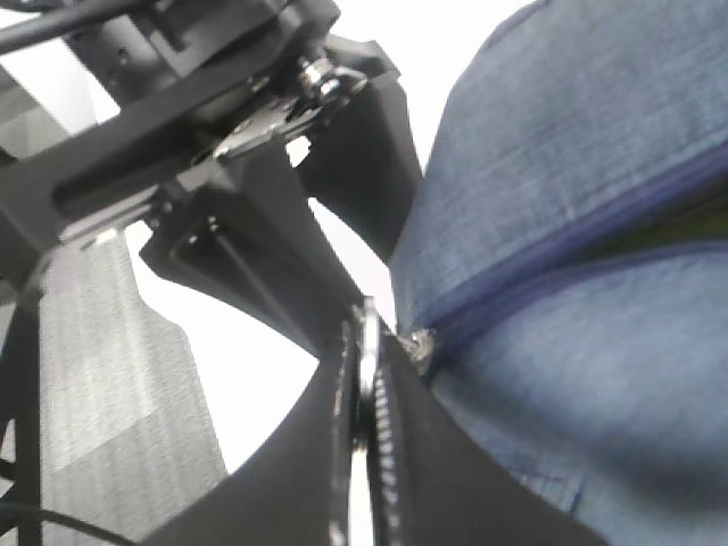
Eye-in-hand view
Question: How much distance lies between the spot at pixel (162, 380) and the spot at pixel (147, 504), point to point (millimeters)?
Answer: 280 mm

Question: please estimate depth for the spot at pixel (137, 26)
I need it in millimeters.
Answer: 146 mm

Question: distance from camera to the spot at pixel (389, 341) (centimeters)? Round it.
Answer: 11 cm

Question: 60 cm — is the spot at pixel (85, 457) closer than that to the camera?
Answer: no

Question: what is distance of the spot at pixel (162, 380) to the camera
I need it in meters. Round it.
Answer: 1.35 m

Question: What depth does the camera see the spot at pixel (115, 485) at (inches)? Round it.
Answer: 48 in

